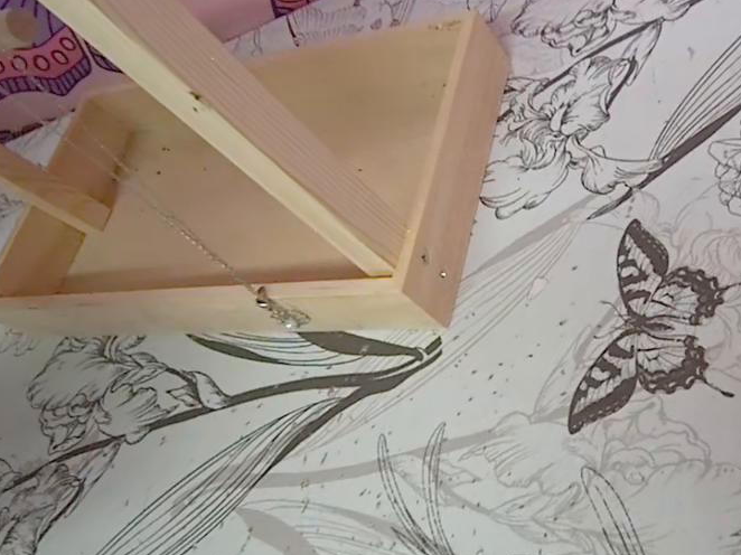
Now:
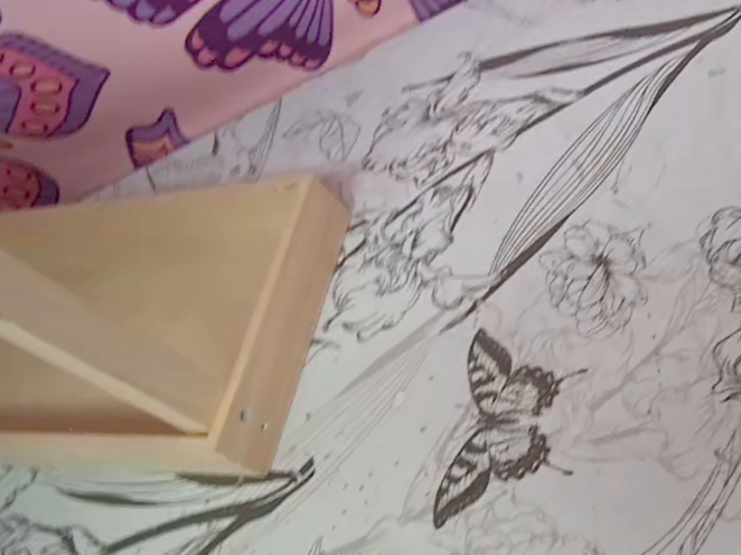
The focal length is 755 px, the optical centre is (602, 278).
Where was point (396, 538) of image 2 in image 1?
[526, 437]
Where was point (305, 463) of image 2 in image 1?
[432, 342]
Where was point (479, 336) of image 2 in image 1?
[632, 227]
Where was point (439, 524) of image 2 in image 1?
[574, 429]
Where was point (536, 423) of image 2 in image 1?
[694, 333]
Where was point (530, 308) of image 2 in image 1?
[694, 202]
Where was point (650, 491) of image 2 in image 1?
out of view
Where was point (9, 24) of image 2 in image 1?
out of view
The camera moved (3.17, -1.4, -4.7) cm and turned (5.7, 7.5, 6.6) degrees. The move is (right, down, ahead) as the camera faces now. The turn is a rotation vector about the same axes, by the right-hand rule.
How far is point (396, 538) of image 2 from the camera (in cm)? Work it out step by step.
Same point in image 1: (526, 437)
Lens distortion: small, but non-square pixels can throw off triangulation
Depth by eye: about 34.3 cm
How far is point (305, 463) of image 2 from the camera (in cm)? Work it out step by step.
Same point in image 1: (432, 342)
Lens distortion: small, but non-square pixels can throw off triangulation
Depth by eye: about 37.9 cm
